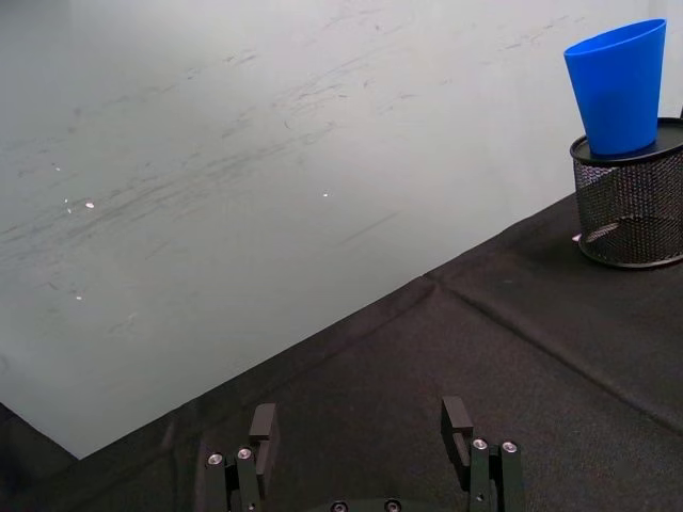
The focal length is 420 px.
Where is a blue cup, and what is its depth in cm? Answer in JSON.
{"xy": [615, 66], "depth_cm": 28.7}
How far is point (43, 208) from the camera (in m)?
0.574
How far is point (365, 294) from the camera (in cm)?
79.4
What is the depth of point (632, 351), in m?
0.274
